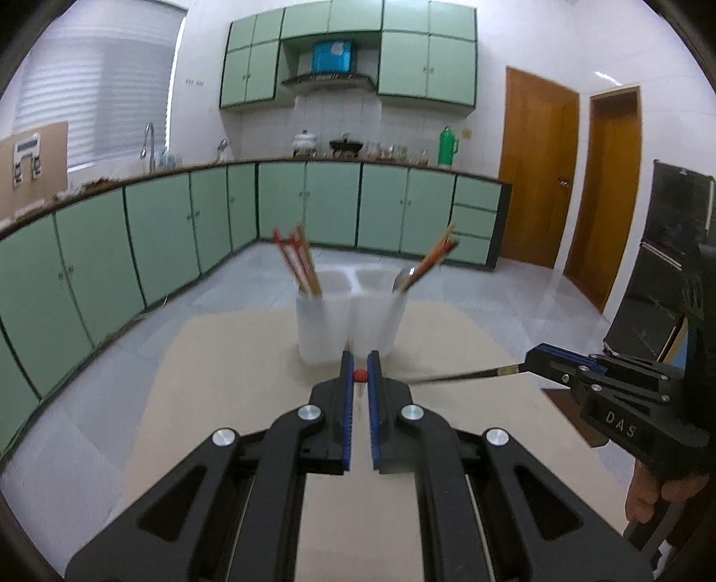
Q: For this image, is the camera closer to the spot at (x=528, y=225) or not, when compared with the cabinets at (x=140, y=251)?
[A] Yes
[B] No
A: B
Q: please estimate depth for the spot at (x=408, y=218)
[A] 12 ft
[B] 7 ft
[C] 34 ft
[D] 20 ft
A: B
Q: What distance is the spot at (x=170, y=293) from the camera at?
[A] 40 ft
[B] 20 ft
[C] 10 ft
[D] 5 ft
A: D
